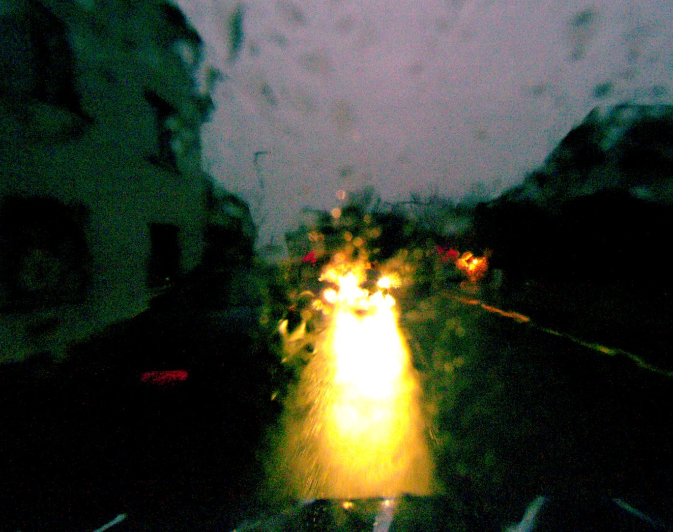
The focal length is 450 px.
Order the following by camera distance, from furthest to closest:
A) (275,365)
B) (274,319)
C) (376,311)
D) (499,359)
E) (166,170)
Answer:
1. (376,311)
2. (166,170)
3. (499,359)
4. (274,319)
5. (275,365)

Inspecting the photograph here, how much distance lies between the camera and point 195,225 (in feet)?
40.1

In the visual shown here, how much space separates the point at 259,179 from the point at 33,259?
481 inches

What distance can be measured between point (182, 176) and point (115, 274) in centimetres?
383

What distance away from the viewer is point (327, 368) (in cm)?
780

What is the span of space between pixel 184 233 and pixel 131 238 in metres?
2.52

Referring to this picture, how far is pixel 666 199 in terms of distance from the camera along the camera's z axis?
7.56 metres

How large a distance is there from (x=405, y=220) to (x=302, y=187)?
29.6ft

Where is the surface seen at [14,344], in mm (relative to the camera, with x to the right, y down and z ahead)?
(-4094, 1022, 6331)

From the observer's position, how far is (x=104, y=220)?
8271 mm

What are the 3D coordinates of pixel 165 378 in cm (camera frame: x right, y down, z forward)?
(-171, 116, 481)

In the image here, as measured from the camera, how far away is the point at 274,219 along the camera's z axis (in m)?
37.9

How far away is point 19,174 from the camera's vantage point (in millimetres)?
6441

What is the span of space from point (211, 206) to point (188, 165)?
2262 centimetres

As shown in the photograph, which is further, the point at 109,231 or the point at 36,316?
the point at 109,231

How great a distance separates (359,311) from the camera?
17578 millimetres

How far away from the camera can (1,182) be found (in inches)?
242

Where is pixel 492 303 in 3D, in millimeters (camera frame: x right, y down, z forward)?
(6867, 1621, 18871)

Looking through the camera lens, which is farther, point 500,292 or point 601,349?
point 500,292

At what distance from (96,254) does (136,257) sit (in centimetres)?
120

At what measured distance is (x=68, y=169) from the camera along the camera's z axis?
7.39m

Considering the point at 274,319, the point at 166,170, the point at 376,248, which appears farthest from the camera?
the point at 376,248

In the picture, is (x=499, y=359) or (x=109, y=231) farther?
(x=109, y=231)
